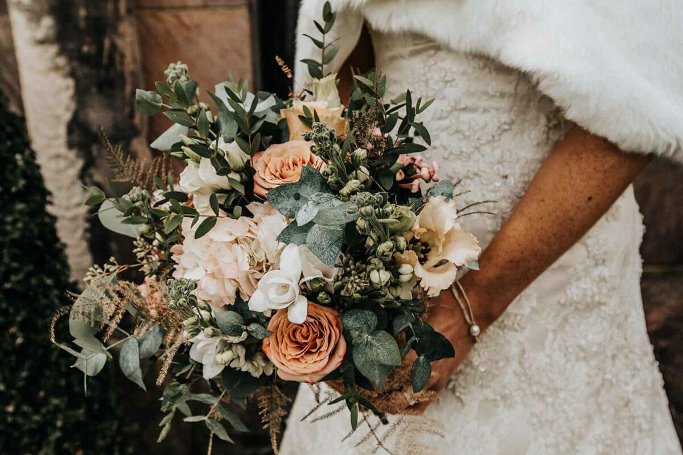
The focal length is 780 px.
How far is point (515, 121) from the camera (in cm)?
74.2
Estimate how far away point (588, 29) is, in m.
0.662
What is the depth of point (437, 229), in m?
0.631
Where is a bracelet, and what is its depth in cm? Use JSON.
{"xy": [465, 309], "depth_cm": 72.6}
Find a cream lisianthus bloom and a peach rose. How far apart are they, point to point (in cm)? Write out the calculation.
Cream lisianthus bloom: at (438, 246), depth: about 63.2 cm
Peach rose: at (306, 344), depth: about 62.6 cm
Difference in the image plane: about 13.3 cm
Depth difference = 63.2 - 62.6 = 0.6 cm
Total distance = sqrt(difference in the image plane^2 + depth difference^2) = sqrt(13.3^2 + 0.6^2) = 13.3 cm
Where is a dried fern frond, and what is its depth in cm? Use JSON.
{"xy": [117, 307], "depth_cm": 73.3}
